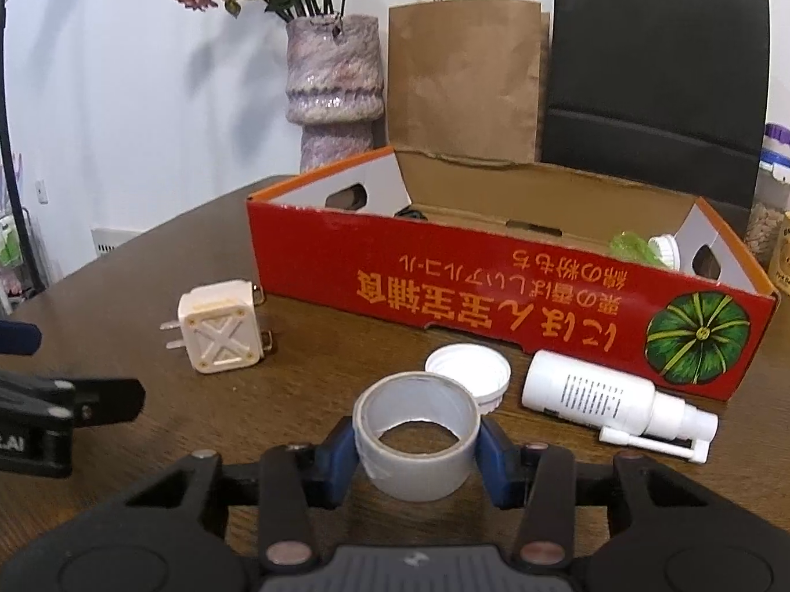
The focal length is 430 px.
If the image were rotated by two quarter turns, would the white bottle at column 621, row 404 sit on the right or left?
Left.
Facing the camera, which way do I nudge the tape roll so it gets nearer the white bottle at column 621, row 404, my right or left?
Left.
